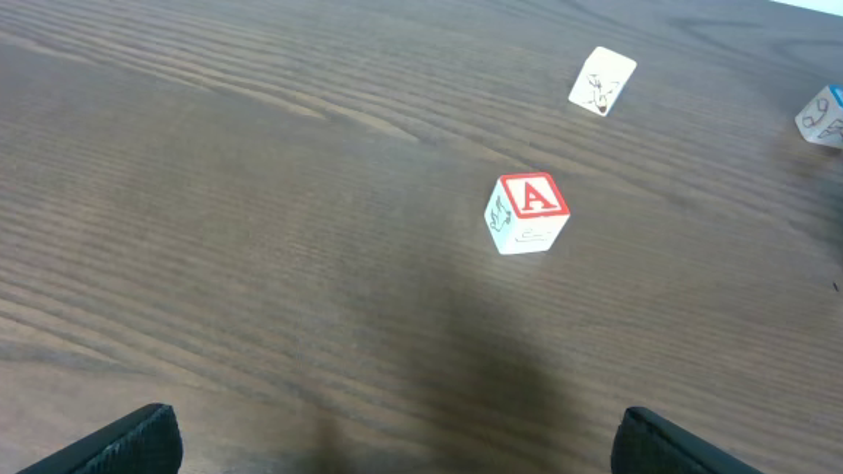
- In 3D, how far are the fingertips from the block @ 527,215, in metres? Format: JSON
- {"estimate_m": 0.161}
